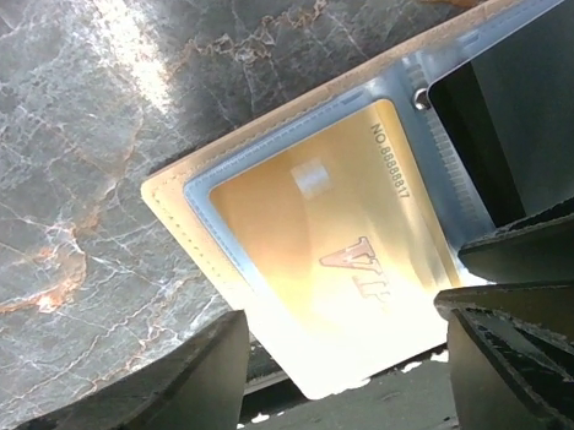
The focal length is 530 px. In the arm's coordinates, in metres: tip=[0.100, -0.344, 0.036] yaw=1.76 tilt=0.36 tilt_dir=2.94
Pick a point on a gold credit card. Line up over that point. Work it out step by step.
Gold credit card: at (341, 257)
Spot straight below the gripper: (337, 281)
Error right in the picture ≈ 0.001 m
Error up in the picture ≈ 0.009 m
Picture right, in the arm's axes = (cos(yaw), sin(yaw)) = (cos(1.76), sin(1.76)) = (-0.188, 0.982)
Picture up, in the arm's axes = (-sin(yaw), cos(yaw)) = (-0.982, -0.188)
Move = error right × picture right + error up × picture up = 0.001 × (-0.188, 0.982) + 0.009 × (-0.982, -0.188) = (-0.009, -0.001) m
Goal = tip + move = (0.100, -0.344) + (-0.009, -0.001) = (0.091, -0.345) m
Distance to move = √((-0.009)² + (-0.001)²) = 0.009 m
Lined up before the move (within 0.02 m)? 0.009 < 0.02, so yes
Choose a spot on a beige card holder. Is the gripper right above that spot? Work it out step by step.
Beige card holder: at (176, 201)
Spot straight below the gripper: (337, 281)
Error right in the picture ≈ -0.045 m
Error up in the picture ≈ 0.029 m
Picture right, in the arm's axes = (cos(yaw), sin(yaw)) = (cos(1.76), sin(1.76)) = (-0.188, 0.982)
Picture up, in the arm's axes = (-sin(yaw), cos(yaw)) = (-0.982, -0.188)
Move = error right × picture right + error up × picture up = -0.045 × (-0.188, 0.982) + 0.029 × (-0.982, -0.188) = (-0.020, -0.050) m
Goal = tip + move = (0.100, -0.344) + (-0.020, -0.050) = (0.080, -0.394) m
Distance to move = √((-0.020)² + (-0.050)²) = 0.054 m
Lined up (within 0.02 m)? 0.054 ≥ 0.02, so no
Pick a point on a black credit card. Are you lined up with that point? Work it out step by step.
Black credit card: at (561, 85)
Spot straight below the gripper: (337, 281)
Error right in the picture ≈ 0.060 m
Error up in the picture ≈ 0.060 m
Picture right, in the arm's axes = (cos(yaw), sin(yaw)) = (cos(1.76), sin(1.76)) = (-0.188, 0.982)
Picture up, in the arm's axes = (-sin(yaw), cos(yaw)) = (-0.982, -0.188)
Move = error right × picture right + error up × picture up = 0.060 × (-0.188, 0.982) + 0.060 × (-0.982, -0.188) = (-0.070, 0.048) m
Goal = tip + move = (0.100, -0.344) + (-0.070, 0.048) = (0.030, -0.296) m
Distance to move = √((-0.070)² + 0.048²) = 0.085 m
Lined up (within 0.02 m)? 0.085 ≥ 0.02, so no
